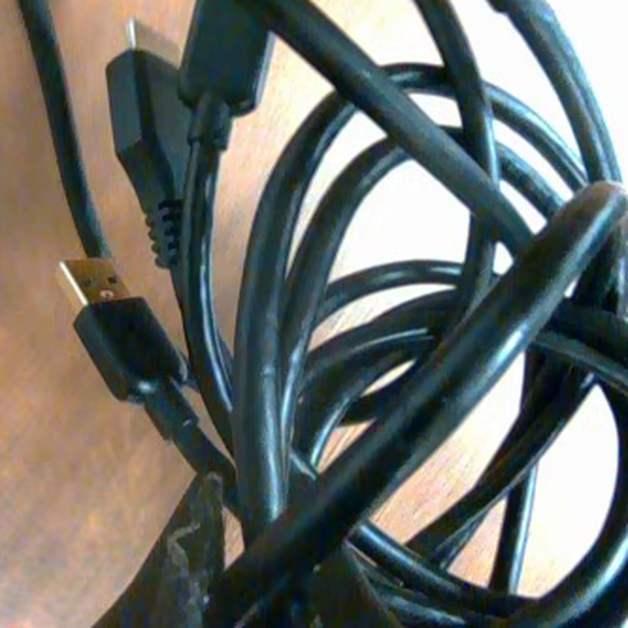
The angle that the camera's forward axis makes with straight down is 19°.
